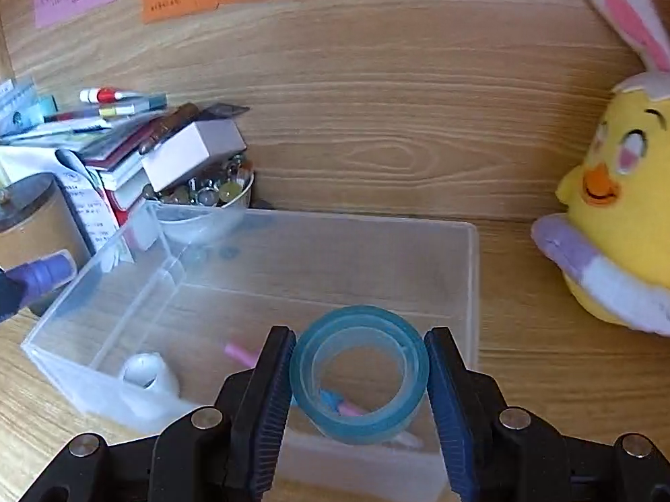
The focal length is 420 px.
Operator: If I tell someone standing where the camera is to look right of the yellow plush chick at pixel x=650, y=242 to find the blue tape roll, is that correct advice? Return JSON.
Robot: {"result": "no"}
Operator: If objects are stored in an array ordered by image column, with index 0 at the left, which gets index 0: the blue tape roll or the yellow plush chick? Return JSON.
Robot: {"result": "the blue tape roll"}
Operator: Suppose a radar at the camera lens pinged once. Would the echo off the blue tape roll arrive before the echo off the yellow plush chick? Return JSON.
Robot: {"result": "yes"}
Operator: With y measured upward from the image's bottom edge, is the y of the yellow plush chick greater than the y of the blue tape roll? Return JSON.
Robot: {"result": "yes"}
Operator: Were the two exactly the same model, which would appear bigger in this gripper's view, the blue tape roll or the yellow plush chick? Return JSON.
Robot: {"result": "the blue tape roll"}
